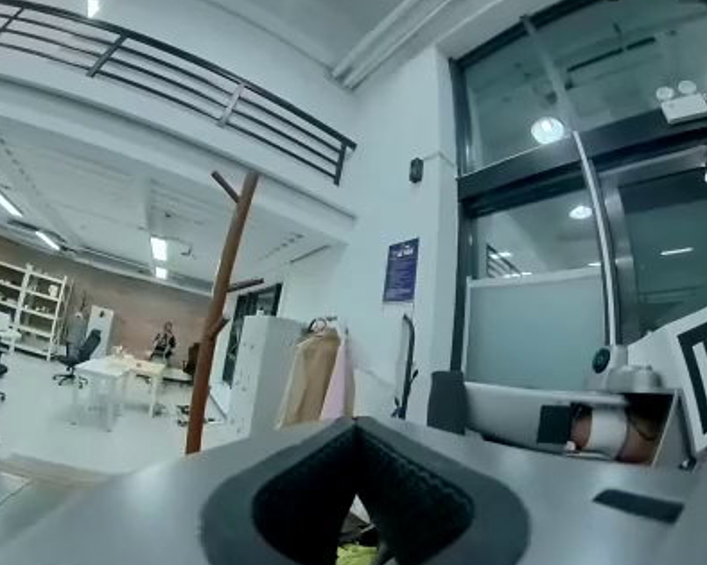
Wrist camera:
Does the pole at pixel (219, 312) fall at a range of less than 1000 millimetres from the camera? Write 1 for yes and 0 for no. 1
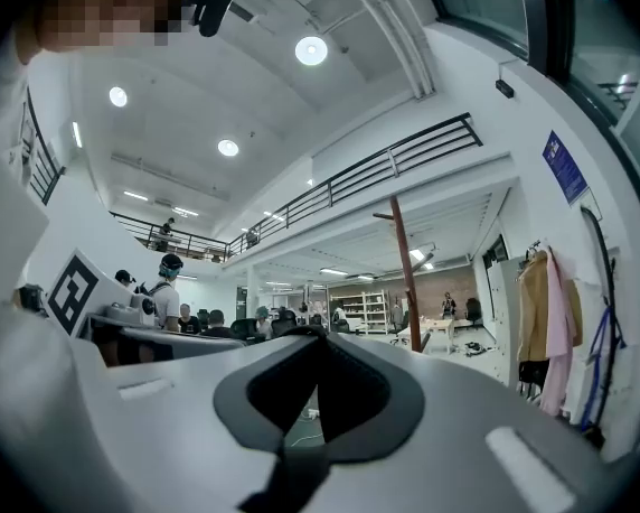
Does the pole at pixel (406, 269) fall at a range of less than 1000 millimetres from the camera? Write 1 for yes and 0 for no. 1
